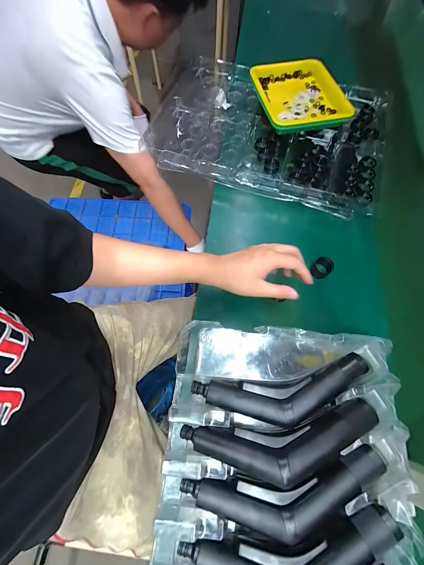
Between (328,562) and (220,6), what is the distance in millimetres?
1949

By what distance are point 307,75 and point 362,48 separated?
507 mm

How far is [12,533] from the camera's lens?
23.5 cm

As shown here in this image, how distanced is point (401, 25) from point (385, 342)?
1.250 metres

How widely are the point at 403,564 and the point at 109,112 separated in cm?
91.7

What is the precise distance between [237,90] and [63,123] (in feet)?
1.609

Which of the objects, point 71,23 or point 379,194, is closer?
point 379,194

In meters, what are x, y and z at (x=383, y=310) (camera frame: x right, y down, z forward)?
(0.309, 0.051, 0.434)

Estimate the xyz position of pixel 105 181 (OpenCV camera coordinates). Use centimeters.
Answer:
(-39.1, -37.1, 88.6)

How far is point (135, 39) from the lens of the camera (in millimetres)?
613

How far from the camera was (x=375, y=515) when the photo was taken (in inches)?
9.81

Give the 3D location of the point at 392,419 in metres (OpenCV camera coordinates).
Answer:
(0.226, 0.172, 0.302)

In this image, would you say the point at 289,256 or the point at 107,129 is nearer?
the point at 289,256

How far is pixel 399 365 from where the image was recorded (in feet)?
1.332

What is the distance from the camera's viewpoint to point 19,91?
61.1 cm

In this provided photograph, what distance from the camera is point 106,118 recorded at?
0.598 m

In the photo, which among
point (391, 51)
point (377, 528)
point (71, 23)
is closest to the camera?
point (377, 528)

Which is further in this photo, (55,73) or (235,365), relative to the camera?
(55,73)

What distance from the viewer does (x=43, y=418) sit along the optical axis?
0.887ft

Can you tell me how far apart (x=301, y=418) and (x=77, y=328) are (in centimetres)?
36.7

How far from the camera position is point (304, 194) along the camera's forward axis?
483 mm

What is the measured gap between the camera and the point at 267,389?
0.997 feet

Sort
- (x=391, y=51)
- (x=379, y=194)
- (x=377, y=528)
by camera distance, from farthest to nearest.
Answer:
(x=391, y=51), (x=379, y=194), (x=377, y=528)
